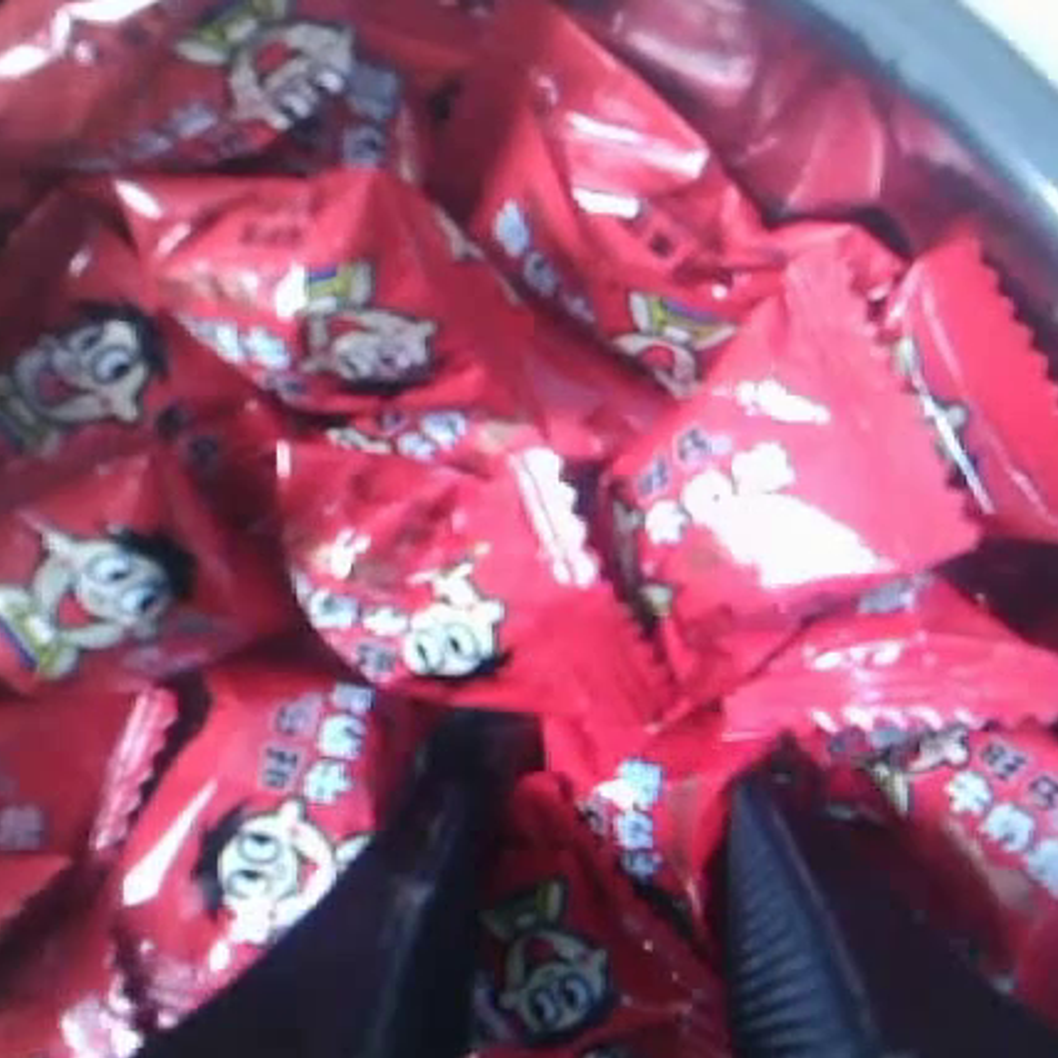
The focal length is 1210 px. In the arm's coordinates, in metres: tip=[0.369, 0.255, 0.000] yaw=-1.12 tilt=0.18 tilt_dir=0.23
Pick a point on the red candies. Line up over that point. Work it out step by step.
Red candies: at (774, 507)
Spot straight below the gripper: (603, 865)
Gap right in the image: about 0.013 m
Gap up in the image: about 0.038 m
Image right, in the arm's axes = (cos(yaw), sin(yaw)) = (cos(-1.12), sin(-1.12)) = (0.436, -0.900)
Image up, in the arm's axes = (-sin(yaw), cos(yaw)) = (0.900, 0.436)
Move = gap right * image right + gap up * image up = 0.013 * (0.436, -0.900) + 0.038 * (0.900, 0.436) = (0.040, 0.005) m
New position = tip + move = (0.369, 0.255) + (0.040, 0.005) = (0.409, 0.260) m
Distance to move = sqrt(0.040^2 + 0.005^2) = 0.040 m
Lined up before the move (within 0.02 m)? 0.040 >= 0.02, so no
